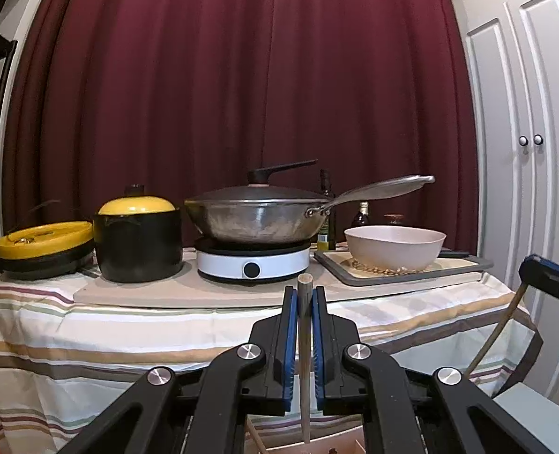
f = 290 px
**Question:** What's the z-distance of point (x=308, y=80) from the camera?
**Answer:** 87.3 cm

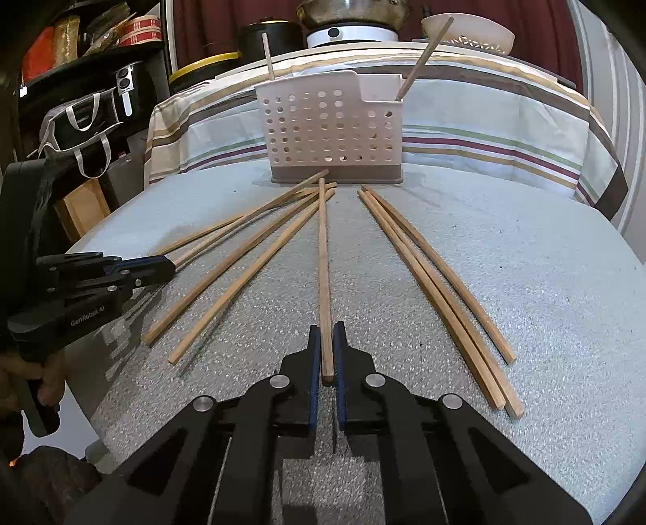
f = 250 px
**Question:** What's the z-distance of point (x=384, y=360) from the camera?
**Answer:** 11.6 cm

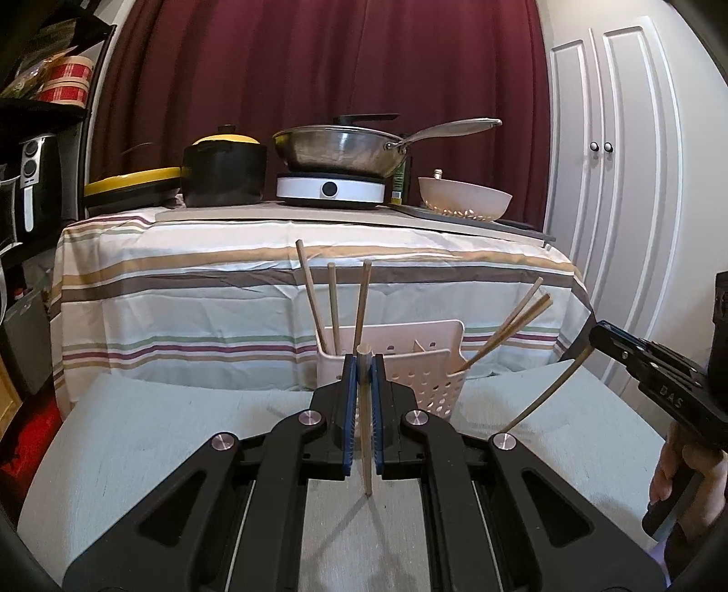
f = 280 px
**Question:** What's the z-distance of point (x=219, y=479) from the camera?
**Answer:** 4.9 cm

